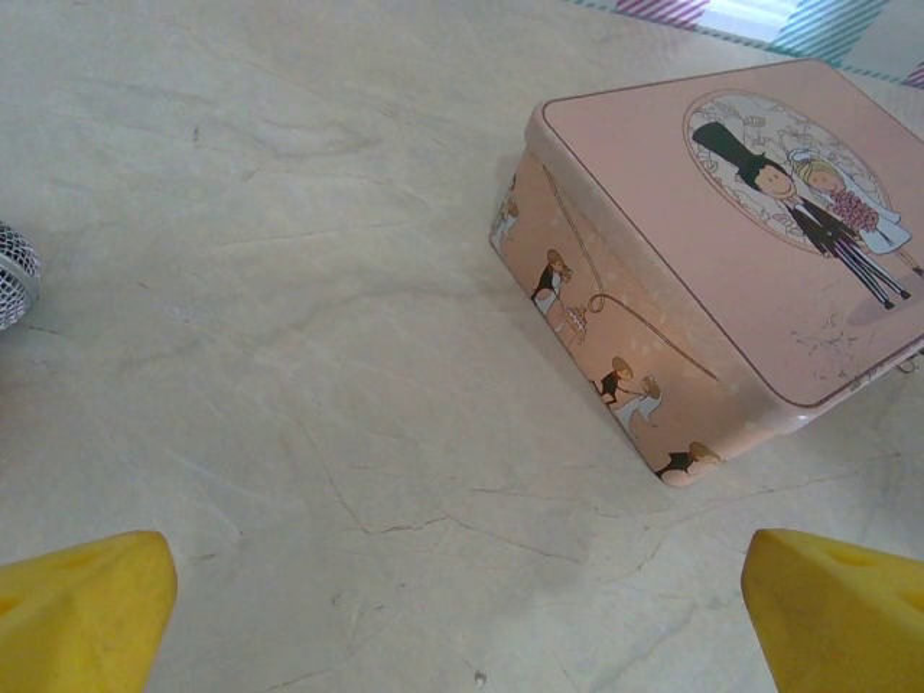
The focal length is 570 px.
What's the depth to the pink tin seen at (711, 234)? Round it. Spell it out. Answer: twenty-four centimetres
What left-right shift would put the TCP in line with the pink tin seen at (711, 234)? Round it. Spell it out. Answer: eleven centimetres to the right
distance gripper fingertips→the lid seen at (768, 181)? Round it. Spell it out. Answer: twenty-six centimetres
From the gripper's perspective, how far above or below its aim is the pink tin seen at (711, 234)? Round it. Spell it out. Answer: one centimetre up
